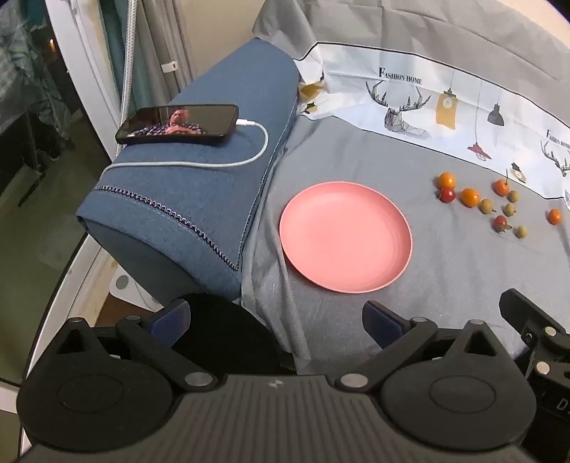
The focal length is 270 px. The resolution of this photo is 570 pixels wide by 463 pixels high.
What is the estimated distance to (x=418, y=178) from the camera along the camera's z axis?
0.477 m

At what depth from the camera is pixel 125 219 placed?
0.232m

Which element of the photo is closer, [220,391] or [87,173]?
[220,391]

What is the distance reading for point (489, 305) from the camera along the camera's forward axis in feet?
1.036

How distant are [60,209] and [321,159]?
123.1cm

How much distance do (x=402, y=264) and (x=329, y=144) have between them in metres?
0.300

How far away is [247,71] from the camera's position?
1.453 feet

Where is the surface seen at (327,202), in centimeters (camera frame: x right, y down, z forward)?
(8.1, -5.9, 43.0)

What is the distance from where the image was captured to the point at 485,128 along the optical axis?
0.538 m

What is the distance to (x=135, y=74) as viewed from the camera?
23.96 inches

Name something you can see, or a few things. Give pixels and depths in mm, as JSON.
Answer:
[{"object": "phone", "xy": [178, 125], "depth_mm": 300}, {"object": "blue cushioned block", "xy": [200, 185], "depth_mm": 277}, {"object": "pink plate", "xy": [346, 237], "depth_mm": 394}]

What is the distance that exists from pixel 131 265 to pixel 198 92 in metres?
0.294

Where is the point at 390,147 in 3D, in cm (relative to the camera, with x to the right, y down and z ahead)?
(25.2, -20.4, 53.3)

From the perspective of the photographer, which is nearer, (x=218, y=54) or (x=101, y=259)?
(x=218, y=54)

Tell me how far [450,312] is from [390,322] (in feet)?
0.998

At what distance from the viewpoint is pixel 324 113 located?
23.72 inches

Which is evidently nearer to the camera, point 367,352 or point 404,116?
point 367,352

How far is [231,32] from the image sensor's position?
0.751 m
